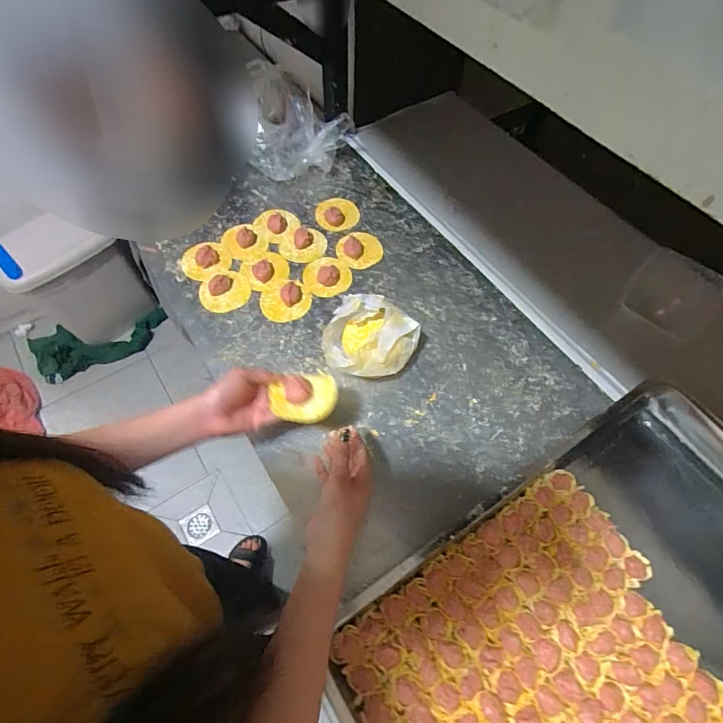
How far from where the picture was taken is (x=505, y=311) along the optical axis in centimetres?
68.3

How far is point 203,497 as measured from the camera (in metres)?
1.292

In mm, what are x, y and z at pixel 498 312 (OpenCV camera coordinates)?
(228, -82, 681)

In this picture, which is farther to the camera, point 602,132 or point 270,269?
point 270,269

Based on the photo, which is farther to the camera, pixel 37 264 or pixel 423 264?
pixel 37 264

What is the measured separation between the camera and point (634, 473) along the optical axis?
60.8cm

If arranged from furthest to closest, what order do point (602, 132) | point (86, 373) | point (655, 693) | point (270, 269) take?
point (86, 373)
point (270, 269)
point (602, 132)
point (655, 693)

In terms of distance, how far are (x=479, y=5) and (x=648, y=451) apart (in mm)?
673

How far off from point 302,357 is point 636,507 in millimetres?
547

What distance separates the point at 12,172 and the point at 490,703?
158.8cm

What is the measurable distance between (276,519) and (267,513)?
0.103ft

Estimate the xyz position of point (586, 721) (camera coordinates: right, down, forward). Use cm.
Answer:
(22.5, 36.0, 40.9)

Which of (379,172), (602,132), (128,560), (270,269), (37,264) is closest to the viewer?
(128,560)

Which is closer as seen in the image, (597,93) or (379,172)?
(597,93)

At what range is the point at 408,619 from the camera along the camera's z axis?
44.8 cm

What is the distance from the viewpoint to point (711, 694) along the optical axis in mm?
422

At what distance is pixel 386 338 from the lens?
0.575 metres

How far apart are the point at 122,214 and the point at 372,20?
96.2 cm

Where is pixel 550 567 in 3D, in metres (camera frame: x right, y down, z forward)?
(0.220, 0.240, 0.475)

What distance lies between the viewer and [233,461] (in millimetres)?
1337

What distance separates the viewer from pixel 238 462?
4.377 ft

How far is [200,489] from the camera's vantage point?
4.270 feet

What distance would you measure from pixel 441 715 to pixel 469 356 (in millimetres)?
441
